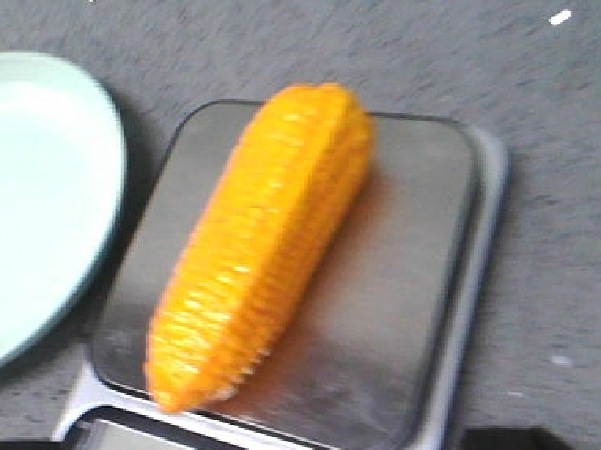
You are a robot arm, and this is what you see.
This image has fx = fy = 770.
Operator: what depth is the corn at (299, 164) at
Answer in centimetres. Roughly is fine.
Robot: It's 28 centimetres away.
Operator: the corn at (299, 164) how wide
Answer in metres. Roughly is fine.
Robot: It's about 0.05 metres across.
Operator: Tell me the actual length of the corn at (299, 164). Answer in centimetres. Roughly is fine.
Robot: I'd guess 13 centimetres.
